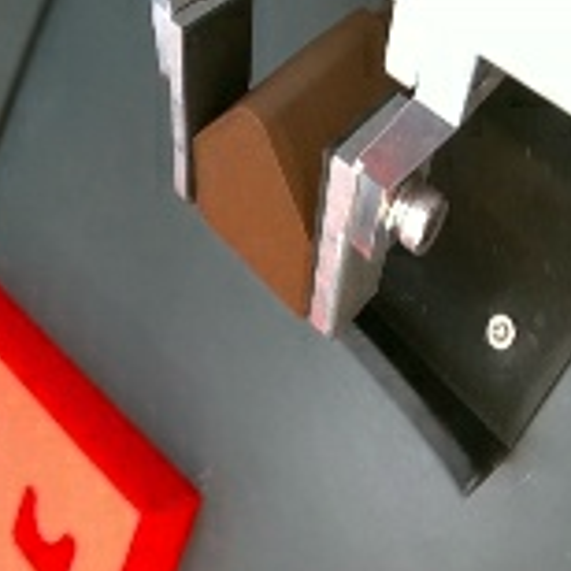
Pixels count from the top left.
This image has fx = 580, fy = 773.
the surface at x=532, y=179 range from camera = 227 mm
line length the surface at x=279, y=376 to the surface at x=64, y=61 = 209 mm
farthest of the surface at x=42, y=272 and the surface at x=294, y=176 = The surface at x=42, y=272
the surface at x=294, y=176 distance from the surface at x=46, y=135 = 282 mm
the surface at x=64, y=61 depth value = 358 mm
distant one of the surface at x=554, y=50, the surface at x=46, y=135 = The surface at x=46, y=135
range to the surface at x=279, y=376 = 275 mm
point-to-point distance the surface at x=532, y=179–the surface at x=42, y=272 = 276 mm
